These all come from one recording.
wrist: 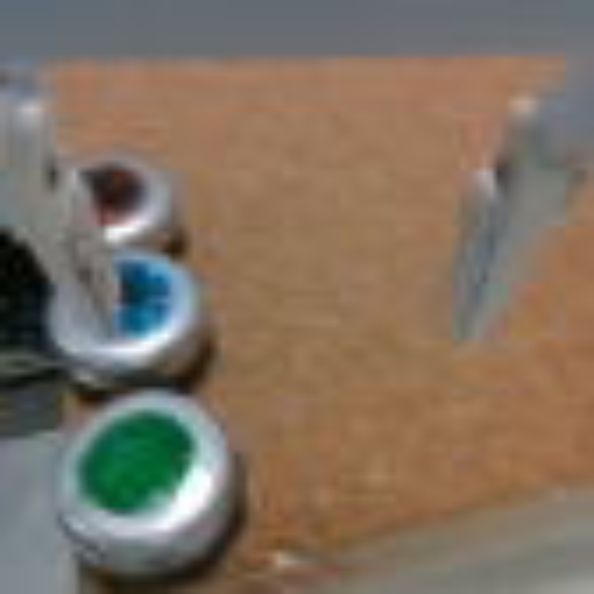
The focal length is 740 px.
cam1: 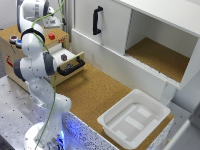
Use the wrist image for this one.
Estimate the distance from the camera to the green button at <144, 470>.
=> ~276mm
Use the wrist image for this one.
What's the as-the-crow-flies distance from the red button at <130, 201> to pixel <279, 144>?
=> ~122mm
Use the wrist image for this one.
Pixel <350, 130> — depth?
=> ~464mm
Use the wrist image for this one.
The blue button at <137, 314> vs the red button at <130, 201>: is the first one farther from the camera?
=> no
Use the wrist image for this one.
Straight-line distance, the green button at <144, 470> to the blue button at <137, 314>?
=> ~74mm
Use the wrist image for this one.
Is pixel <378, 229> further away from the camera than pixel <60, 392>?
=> no
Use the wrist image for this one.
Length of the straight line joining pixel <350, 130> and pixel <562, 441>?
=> ~237mm
